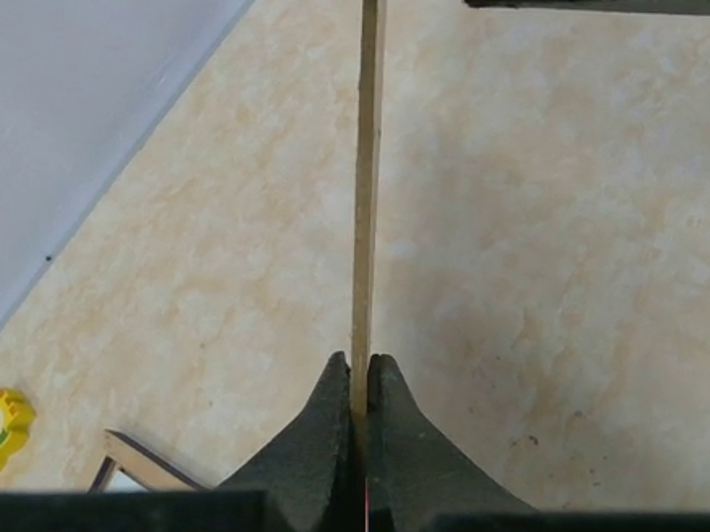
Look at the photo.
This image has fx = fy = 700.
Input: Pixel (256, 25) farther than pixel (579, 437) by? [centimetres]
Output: Around 24.9 cm.
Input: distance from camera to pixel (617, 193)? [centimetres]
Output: Around 43.1 cm.
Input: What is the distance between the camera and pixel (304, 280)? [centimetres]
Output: Around 51.4 cm.
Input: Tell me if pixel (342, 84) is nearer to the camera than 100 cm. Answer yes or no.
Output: Yes.
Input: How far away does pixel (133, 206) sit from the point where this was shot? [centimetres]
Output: Around 62.7 cm.
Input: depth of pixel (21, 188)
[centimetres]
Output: Around 62.7 cm.
